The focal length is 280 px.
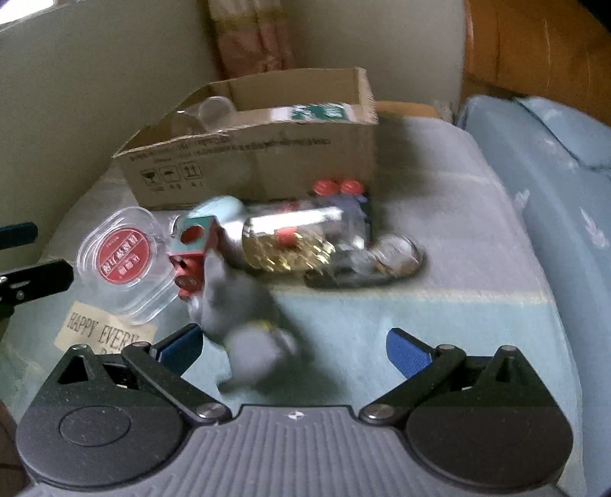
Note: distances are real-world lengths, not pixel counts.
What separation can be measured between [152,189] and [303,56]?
1059 millimetres

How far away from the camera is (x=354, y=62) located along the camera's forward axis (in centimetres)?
94.2

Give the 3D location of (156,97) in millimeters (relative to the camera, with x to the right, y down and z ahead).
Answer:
(-347, -406, 546)

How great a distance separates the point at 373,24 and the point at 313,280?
1.16 metres

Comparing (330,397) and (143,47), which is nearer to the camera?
(330,397)

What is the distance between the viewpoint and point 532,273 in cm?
17.4

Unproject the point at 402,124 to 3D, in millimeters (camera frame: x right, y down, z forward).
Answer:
(147, -194, 347)

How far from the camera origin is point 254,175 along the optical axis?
0.23 metres

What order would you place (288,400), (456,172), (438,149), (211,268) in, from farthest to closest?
(438,149) → (456,172) → (288,400) → (211,268)

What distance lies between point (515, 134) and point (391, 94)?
0.63 m

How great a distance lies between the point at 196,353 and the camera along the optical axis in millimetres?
118

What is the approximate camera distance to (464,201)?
0.23m

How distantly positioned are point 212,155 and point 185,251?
0.10 m

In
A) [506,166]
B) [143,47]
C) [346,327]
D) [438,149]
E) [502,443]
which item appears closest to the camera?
[502,443]

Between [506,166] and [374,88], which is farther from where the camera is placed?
[374,88]

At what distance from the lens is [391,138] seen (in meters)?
0.32

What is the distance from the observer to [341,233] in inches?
6.70

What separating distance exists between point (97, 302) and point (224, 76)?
0.94m

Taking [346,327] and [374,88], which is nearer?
[346,327]

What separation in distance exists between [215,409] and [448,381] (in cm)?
6.6

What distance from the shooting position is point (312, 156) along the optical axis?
214 mm

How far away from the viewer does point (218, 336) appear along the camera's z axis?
121mm

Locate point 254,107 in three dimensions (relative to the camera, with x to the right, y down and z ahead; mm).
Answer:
(-71, -250, 406)
